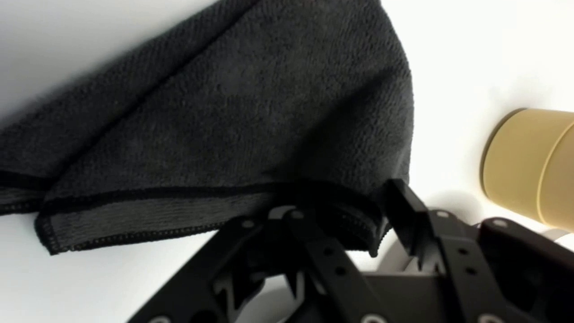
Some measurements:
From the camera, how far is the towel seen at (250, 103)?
17.0 cm
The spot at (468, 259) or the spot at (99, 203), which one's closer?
the spot at (468, 259)
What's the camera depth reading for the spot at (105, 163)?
14.5 cm
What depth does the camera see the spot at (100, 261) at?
17.1 cm
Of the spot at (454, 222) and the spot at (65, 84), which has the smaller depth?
the spot at (454, 222)
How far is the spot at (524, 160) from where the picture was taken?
26.2 cm
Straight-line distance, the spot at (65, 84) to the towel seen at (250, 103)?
8.2 cm
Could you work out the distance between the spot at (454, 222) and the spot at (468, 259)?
3.1 cm
